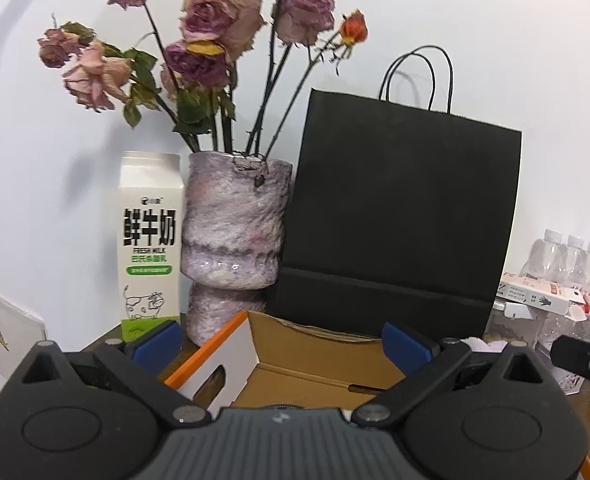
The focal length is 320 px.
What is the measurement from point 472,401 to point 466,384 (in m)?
0.029

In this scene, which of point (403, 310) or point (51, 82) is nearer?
point (403, 310)

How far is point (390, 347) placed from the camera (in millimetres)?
127

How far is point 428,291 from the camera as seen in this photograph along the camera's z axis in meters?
0.323

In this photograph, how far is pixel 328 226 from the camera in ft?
1.094

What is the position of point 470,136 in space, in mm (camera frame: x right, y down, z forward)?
(191, -113, 291)

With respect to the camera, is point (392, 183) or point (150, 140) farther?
point (150, 140)

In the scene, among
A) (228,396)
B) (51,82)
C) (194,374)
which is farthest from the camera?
(51,82)

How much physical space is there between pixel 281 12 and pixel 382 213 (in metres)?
0.225

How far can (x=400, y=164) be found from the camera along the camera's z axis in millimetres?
314

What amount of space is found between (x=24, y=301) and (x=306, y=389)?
0.726 metres

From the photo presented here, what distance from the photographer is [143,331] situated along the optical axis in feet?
1.064

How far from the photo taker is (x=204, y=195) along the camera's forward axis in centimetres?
32.6

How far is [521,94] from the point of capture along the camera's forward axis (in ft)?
1.214

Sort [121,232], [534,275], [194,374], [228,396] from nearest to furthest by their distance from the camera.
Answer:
[194,374] < [228,396] < [121,232] < [534,275]

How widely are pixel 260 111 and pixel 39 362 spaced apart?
0.960 ft

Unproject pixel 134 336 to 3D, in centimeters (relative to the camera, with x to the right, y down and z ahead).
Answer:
(-18.6, 11.2, 31.9)

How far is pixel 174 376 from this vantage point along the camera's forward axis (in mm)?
200

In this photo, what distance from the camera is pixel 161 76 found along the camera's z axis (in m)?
0.327

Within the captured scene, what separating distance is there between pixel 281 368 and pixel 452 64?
0.491 m

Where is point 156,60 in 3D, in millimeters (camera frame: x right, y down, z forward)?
(-172, -227, 322)

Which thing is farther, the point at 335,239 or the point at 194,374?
the point at 335,239

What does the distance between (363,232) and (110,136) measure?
1.496 feet
